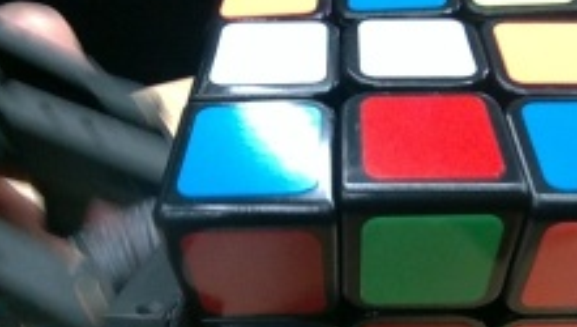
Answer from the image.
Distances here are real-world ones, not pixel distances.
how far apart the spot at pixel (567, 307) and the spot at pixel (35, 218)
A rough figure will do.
15 cm

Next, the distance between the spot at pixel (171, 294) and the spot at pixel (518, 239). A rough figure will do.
4 cm

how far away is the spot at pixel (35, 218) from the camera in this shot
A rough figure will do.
17 cm

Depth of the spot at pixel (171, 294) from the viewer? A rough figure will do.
7 cm

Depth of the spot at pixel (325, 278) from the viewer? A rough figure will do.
7 cm

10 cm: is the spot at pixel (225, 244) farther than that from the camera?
no

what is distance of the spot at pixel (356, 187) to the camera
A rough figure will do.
6 cm

